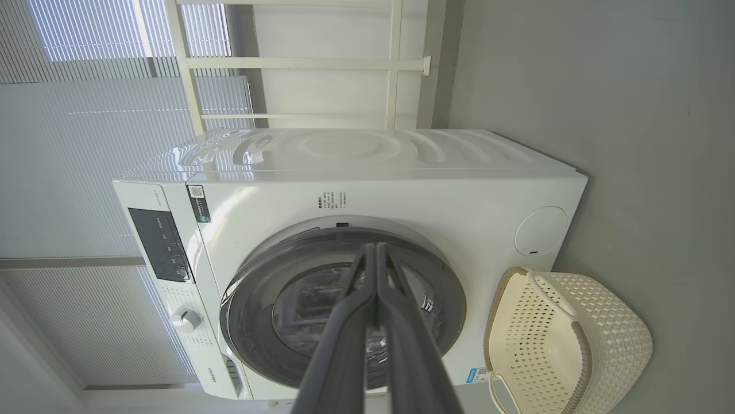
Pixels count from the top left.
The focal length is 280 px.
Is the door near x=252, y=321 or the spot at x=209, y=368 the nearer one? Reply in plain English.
Looks like the door near x=252, y=321.
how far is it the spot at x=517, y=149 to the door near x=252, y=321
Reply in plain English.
Around 0.608 metres.
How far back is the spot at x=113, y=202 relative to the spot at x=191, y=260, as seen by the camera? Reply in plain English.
By about 0.706 metres.
